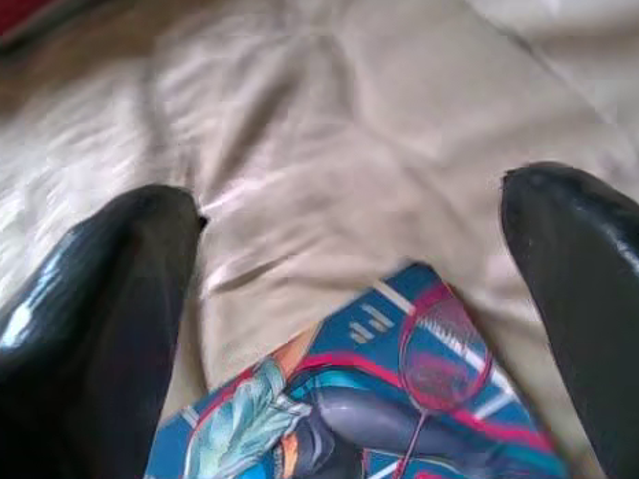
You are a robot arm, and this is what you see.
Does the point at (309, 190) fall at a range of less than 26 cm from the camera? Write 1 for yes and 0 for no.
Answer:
0
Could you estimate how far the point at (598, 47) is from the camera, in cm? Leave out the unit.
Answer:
23.6
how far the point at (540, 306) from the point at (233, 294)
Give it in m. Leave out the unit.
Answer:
0.237
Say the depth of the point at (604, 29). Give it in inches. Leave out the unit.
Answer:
9.0
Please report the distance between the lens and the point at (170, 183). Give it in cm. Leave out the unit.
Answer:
39.1
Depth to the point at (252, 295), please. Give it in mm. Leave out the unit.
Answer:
306
